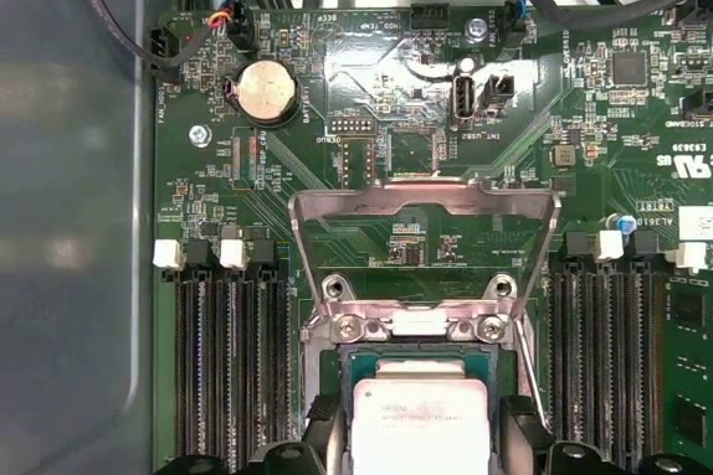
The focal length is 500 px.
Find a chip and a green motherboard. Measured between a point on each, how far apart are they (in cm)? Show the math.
Chip: at (627, 62), depth ≈ 16.6 cm
Green motherboard: at (655, 123), depth ≈ 16.6 cm
Difference in the image plane ≈ 2.3 cm
Depth difference = 16.6 − 16.6 = 0.0 cm
Distance = √(difference in the image plane² + depth difference²) = √(2.3² + 0.0²) = 2.3 cm
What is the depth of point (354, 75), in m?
0.17
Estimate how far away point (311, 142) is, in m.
0.17
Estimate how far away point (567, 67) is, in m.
0.17
